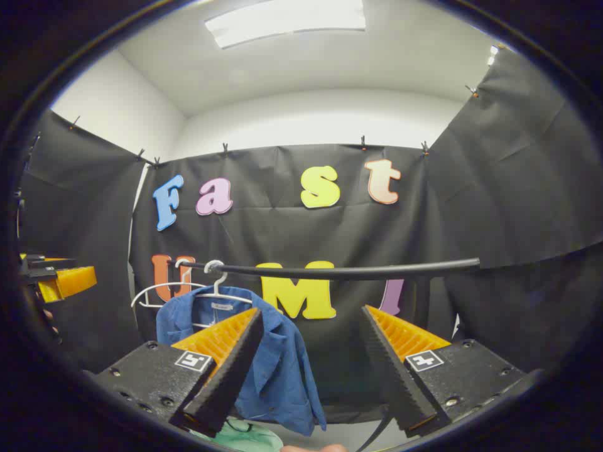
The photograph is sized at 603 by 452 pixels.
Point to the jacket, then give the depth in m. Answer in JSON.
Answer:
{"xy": [284, 370], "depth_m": 0.365}

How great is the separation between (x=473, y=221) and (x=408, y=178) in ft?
1.572

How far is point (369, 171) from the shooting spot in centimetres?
100.8

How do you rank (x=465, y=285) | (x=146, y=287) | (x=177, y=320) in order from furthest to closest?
(x=146, y=287) > (x=465, y=285) > (x=177, y=320)

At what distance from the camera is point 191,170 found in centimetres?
104.3

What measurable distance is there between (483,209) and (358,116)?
4.821 feet

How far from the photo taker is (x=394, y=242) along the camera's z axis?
0.889m

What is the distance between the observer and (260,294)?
0.850 m

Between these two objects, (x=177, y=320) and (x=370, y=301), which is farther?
(x=370, y=301)

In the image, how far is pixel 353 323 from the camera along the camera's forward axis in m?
0.802

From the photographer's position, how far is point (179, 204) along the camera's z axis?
982 millimetres

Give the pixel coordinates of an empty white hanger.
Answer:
(152, 287)

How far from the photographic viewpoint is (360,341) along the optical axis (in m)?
0.774

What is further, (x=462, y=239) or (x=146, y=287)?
(x=146, y=287)

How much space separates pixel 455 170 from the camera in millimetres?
736

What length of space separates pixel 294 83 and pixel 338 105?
1.779 feet

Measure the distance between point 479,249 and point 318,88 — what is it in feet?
7.075

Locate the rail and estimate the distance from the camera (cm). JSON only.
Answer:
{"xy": [347, 271], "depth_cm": 24.4}

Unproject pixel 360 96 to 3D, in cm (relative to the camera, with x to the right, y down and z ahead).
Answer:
(59.8, -156.4, 166.1)

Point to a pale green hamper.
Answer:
(240,436)

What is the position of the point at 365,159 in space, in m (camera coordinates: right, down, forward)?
(0.359, -0.430, 1.044)
